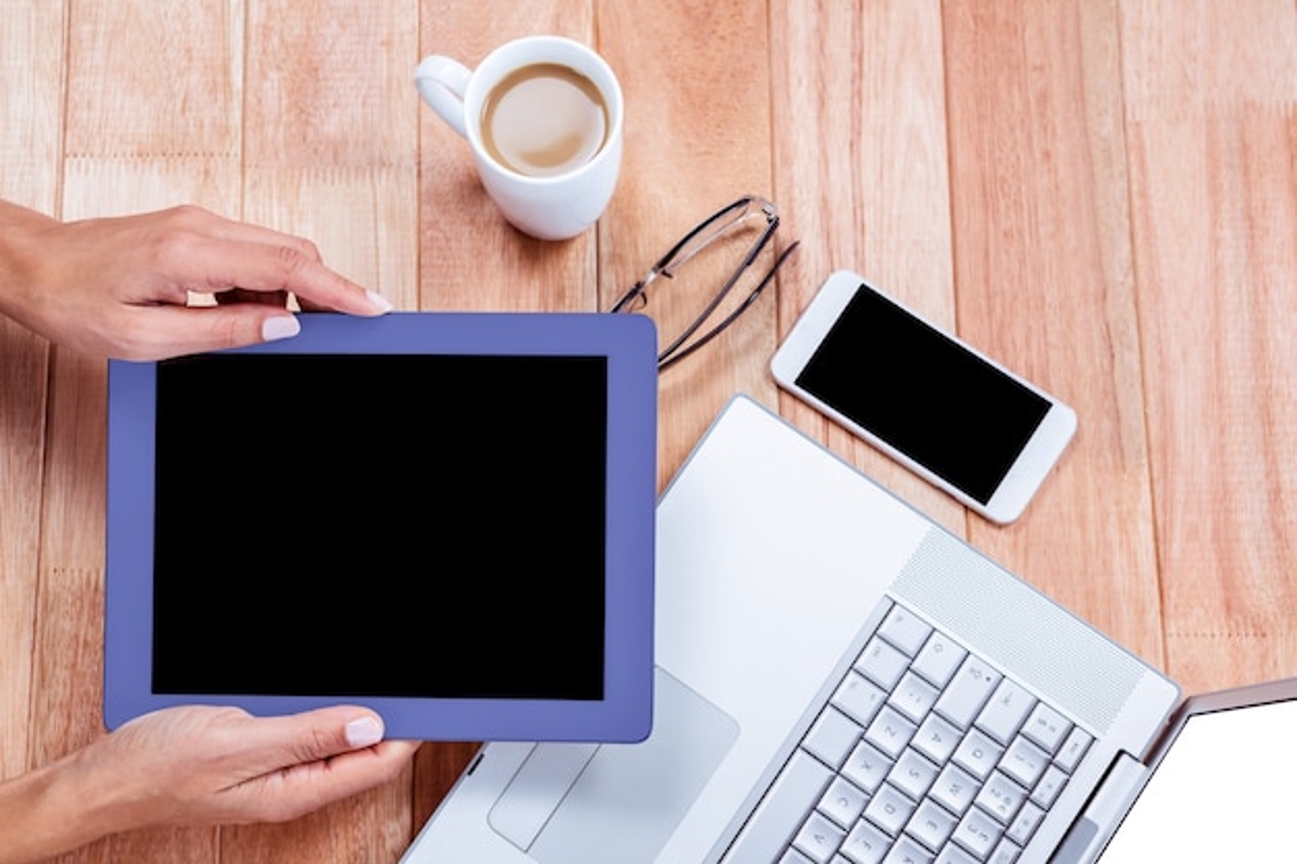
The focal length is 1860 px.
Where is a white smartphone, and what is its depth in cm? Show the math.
Location: (923, 396)
Endpoints: (798, 320), (1047, 473)
Size in the image = √((1047 − 798)² + (473 − 320)²) = 292 px
True size ≈ 14.3 cm
Distance = focal length × true size ÷ size in the image = 1860 × 14.3 ÷ 292 = 91.1 cm
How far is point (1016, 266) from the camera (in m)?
0.93
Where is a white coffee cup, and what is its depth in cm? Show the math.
Location: (535, 129)
Endpoints: (438, 54), (601, 212)
Size in the image = √((601 − 438)² + (212 − 54)²) = 227 px
True size ≈ 10.6 cm
Distance = focal length × true size ÷ size in the image = 1860 × 10.6 ÷ 227 = 86.9 cm
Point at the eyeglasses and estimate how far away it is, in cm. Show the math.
Location: (722, 299)
Endpoints: (657, 367), (771, 204)
Size in the image = √((771 − 657)² + (367 − 204)²) = 199 px
True size ≈ 9.9 cm
Distance = focal length × true size ÷ size in the image = 1860 × 9.9 ÷ 199 = 92.5 cm
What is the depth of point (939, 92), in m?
0.94
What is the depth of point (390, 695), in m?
0.81
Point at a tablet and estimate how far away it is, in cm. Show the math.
Location: (390, 525)
Endpoints: (108, 537), (651, 512)
Size in the image = √((651 − 108)² + (537 − 512)²) = 544 px
True size ≈ 23.6 cm
Distance = focal length × true size ÷ size in the image = 1860 × 23.6 ÷ 544 = 80.7 cm
